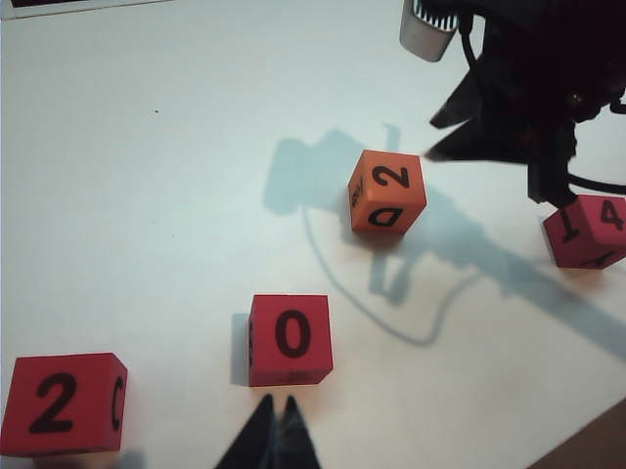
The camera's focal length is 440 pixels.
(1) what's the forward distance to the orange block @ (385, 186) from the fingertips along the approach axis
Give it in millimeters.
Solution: That'd be 270 mm.
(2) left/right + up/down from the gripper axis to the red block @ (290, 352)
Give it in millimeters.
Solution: Move 12 mm left and 121 mm down.
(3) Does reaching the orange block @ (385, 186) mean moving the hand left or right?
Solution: Looks like right.
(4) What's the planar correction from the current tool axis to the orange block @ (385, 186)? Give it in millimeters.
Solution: You'd move 59 mm right and 60 mm down.
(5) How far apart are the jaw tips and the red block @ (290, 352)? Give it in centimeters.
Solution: About 19 cm straight-line.
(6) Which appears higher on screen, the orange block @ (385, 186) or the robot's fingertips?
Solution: The orange block @ (385, 186) is higher in the 2D image.
